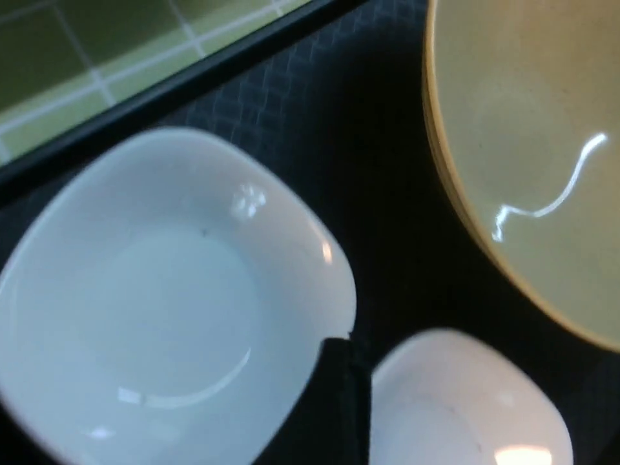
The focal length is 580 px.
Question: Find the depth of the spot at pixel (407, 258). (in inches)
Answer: 11.7

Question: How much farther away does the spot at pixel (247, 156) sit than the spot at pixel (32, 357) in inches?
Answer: 2.5

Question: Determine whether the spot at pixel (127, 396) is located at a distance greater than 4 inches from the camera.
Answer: Yes

